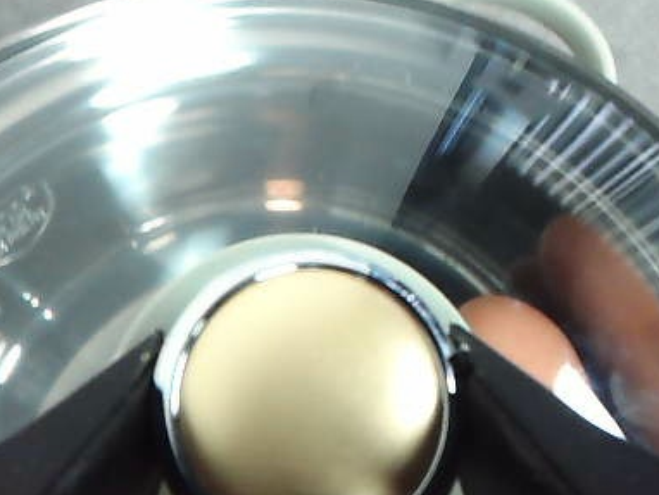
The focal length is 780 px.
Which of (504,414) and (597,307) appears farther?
(597,307)

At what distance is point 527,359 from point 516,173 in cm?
5.2

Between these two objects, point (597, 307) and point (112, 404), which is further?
point (597, 307)

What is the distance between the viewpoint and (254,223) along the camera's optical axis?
228mm

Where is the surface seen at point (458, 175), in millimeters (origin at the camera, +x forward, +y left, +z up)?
(224, -37, 21)

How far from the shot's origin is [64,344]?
21.7 centimetres

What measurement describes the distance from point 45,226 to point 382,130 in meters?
0.096

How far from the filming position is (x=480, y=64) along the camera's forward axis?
208 mm

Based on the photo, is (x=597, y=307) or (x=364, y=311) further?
(x=597, y=307)

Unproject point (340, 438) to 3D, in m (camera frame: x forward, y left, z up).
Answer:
(0.104, -0.001, -0.025)

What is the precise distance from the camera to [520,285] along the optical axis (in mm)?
233

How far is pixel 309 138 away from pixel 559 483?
0.150 m

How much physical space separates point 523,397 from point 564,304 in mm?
128

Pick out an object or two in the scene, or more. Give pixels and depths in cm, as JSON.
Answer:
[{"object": "egg", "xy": [530, 342], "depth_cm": 22.4}, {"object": "lid", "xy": [175, 154], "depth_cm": 21.5}]

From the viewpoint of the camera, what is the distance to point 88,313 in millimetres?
219

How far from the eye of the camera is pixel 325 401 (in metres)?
0.105

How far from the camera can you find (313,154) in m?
0.224

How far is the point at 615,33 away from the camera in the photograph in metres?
0.371
